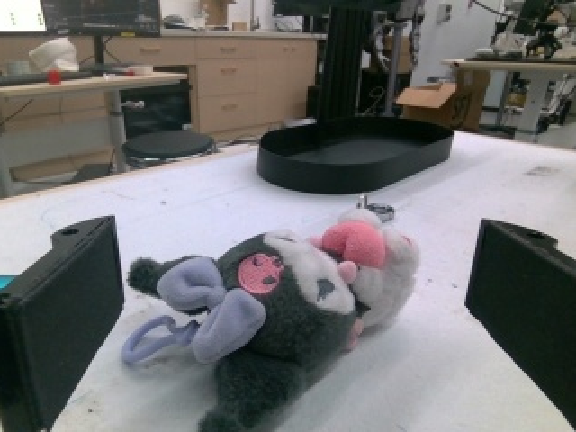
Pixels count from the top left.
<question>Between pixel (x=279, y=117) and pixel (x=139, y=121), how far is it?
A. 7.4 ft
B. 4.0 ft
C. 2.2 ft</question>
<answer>B</answer>
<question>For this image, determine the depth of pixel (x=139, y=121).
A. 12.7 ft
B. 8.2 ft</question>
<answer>B</answer>
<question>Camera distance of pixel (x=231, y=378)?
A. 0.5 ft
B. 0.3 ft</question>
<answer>A</answer>
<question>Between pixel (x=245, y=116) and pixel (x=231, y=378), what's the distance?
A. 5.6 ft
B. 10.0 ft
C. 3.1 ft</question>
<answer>B</answer>
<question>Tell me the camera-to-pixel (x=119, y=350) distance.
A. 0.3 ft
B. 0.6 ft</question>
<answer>B</answer>
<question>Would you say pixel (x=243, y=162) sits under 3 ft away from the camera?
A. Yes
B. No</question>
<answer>A</answer>
